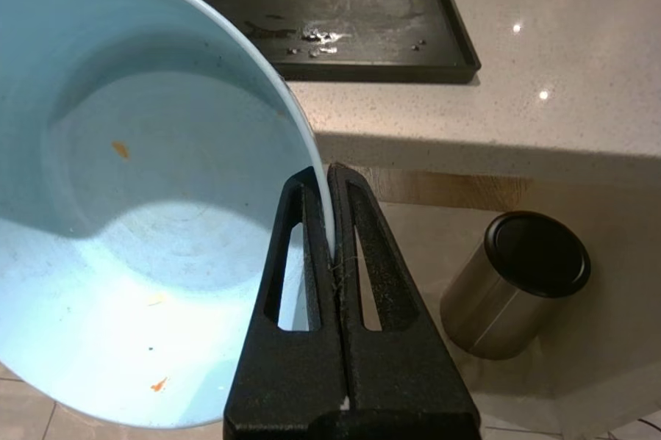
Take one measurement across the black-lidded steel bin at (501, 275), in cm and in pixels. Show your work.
True size ≈ 19.1 cm
Opposite edges: (475, 251), (546, 318)
Size in pixels = sqrt((546 - 475)^2 + (318 - 251)^2) = 98 px
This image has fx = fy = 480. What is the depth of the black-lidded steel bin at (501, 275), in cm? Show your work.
Depth = focal length * true size / size in pixels = 480 * 19.1 / 98 = 93.6 cm
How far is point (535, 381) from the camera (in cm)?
109.4
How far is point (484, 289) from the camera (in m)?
0.993
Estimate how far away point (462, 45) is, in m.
0.451
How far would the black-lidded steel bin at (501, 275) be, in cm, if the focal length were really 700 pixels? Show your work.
Depth = focal length * true size / size in pixels = 700 * 19.1 / 98 = 136.4 cm
